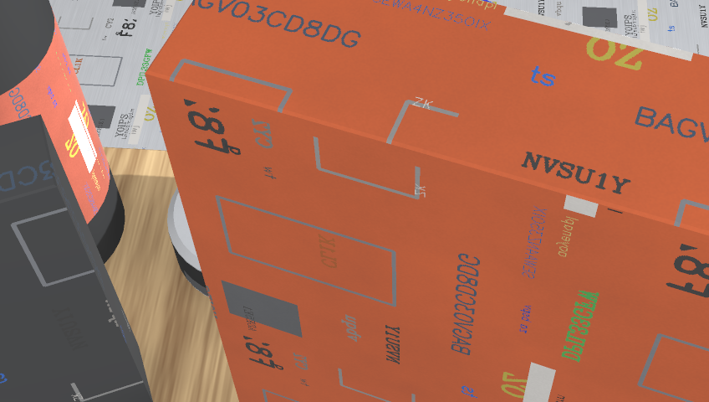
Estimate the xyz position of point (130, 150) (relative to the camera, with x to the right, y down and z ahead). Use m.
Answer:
(-0.134, -0.030, 0.654)

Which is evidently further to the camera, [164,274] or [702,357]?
[164,274]

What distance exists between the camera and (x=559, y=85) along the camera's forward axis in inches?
11.80

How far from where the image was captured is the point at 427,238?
1.053ft

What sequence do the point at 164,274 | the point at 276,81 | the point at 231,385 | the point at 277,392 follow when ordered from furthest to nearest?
the point at 164,274, the point at 231,385, the point at 277,392, the point at 276,81

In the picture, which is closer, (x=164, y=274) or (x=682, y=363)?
(x=682, y=363)

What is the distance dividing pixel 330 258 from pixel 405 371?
0.07 meters

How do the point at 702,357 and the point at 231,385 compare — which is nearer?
the point at 702,357

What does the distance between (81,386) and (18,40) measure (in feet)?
0.54

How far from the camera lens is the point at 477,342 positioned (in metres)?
0.36

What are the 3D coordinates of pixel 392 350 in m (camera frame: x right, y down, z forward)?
(0.014, 0.053, 0.388)

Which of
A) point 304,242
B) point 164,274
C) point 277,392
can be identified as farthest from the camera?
point 164,274

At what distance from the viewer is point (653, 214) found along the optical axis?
274 mm

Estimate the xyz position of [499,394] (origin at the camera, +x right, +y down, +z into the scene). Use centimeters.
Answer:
(5.1, 6.8, 38.3)

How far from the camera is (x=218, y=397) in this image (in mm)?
559

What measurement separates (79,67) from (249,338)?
1.30 meters

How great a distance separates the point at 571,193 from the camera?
27.9 cm

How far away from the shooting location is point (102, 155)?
0.58 m

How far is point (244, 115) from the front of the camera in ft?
1.00

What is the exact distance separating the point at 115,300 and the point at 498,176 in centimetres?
28.0

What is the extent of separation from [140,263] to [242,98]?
32.5 centimetres

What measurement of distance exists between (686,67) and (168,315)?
0.36 m

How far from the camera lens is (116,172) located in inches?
25.38
